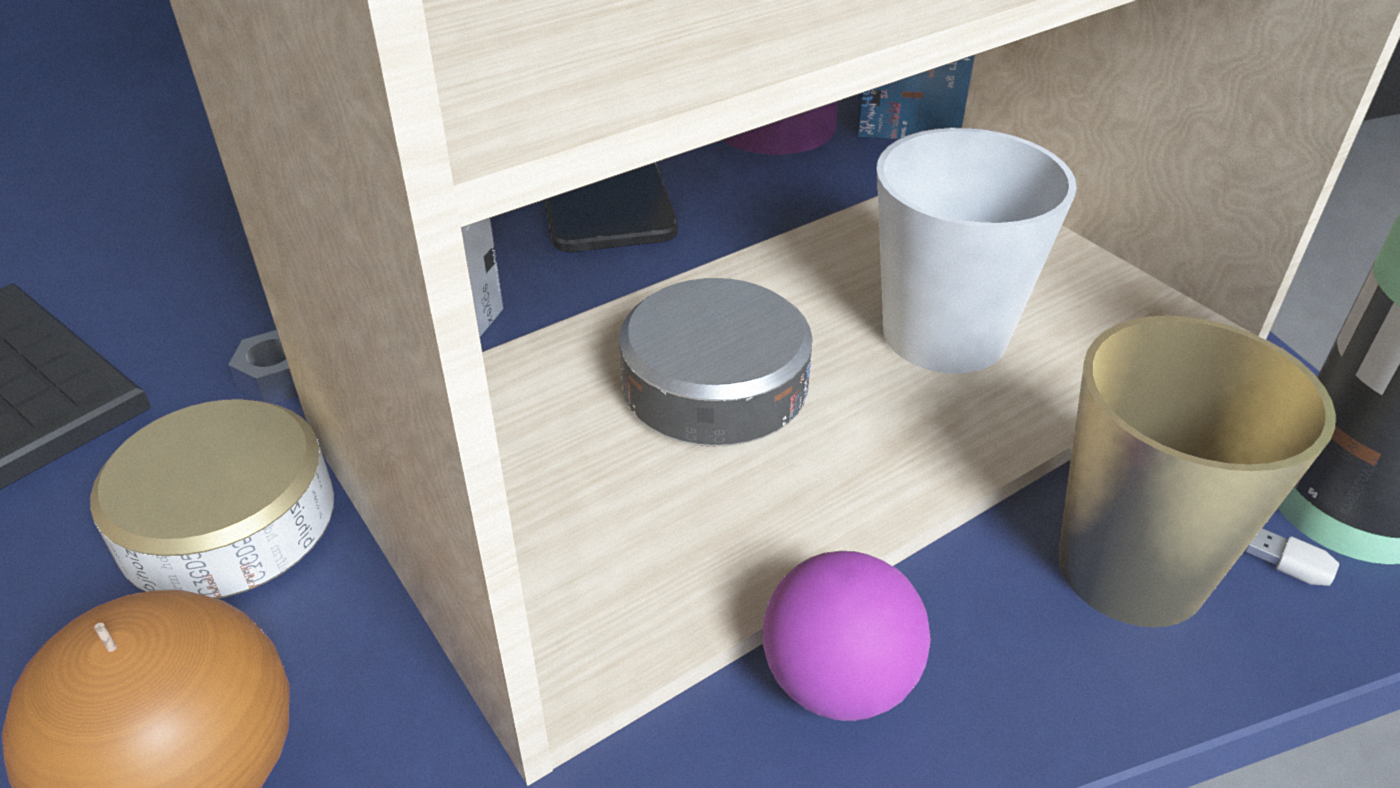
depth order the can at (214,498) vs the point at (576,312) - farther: The point at (576,312).
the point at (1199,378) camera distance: 401 millimeters.
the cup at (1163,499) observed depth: 353 millimeters.
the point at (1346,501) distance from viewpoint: 419 millimeters.
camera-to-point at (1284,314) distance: 1765 millimeters.
